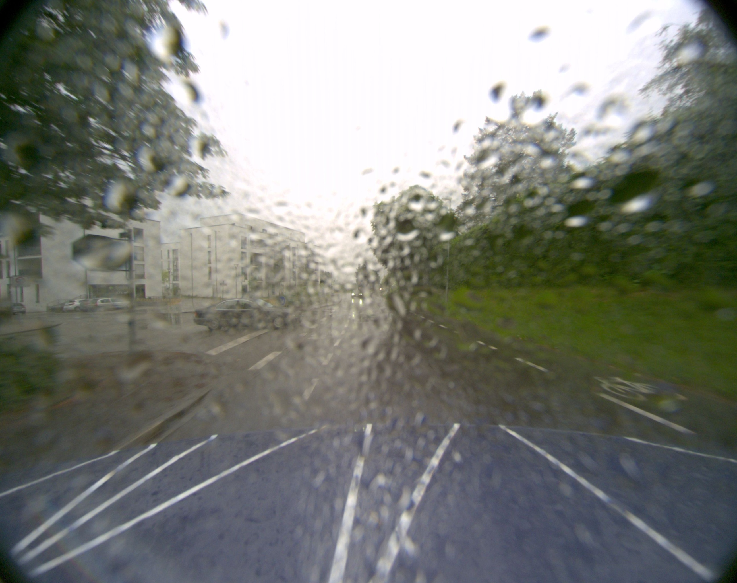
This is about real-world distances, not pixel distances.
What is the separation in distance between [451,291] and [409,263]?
12667 millimetres

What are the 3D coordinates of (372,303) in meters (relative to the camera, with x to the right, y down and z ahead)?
(0.27, 1.09, 31.88)

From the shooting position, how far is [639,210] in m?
7.42

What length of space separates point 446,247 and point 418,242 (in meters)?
7.29

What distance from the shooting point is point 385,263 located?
3541cm

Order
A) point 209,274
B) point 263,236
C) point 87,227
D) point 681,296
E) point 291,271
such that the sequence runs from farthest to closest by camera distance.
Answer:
point 291,271 → point 263,236 → point 209,274 → point 681,296 → point 87,227

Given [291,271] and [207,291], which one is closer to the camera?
[207,291]

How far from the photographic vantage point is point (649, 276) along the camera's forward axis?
24.6 feet

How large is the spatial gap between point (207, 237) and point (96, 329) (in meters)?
39.8

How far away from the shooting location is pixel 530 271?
12.2 meters

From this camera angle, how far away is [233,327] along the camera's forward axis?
11314mm

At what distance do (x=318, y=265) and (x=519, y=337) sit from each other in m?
69.2

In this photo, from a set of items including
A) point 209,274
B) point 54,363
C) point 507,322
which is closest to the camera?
point 54,363

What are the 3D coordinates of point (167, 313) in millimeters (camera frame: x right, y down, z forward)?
(-18524, 1713, 23658)

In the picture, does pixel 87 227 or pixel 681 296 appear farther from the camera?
pixel 681 296

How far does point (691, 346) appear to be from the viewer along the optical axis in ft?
16.2

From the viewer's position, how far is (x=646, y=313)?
6702 millimetres

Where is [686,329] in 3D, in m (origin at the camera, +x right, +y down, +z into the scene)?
(6.75, 0.74, 5.53)

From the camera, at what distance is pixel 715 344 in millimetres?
4726

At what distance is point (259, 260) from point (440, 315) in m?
47.3

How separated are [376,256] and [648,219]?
29.3m

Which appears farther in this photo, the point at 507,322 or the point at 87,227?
the point at 507,322

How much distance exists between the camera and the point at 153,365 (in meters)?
6.16
